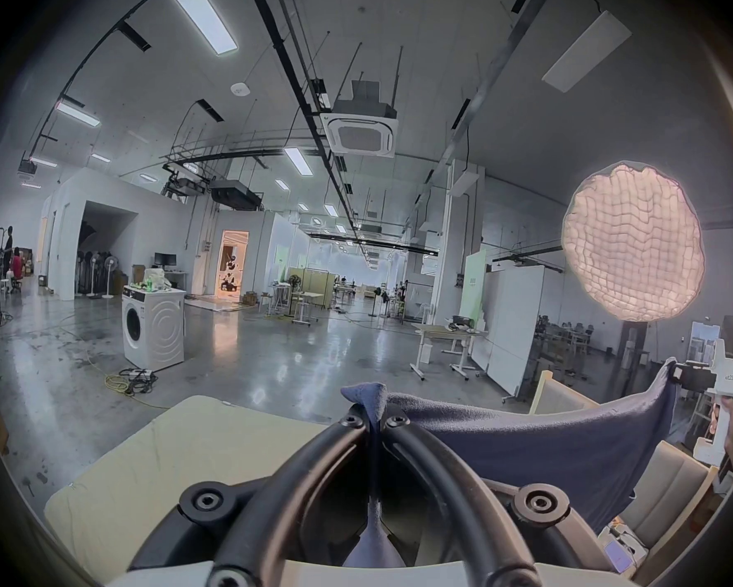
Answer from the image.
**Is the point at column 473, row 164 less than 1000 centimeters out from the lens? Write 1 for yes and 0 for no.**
1

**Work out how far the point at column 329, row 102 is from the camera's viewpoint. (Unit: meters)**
It's roughly 4.069 meters from the lens.

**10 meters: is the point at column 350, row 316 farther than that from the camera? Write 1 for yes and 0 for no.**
0

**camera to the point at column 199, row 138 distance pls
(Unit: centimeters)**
Approximately 506.4 centimeters.

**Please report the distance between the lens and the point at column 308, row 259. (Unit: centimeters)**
Its depth is about 771.5 centimeters.

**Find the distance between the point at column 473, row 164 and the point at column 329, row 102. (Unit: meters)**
It comes to 4.246 meters.

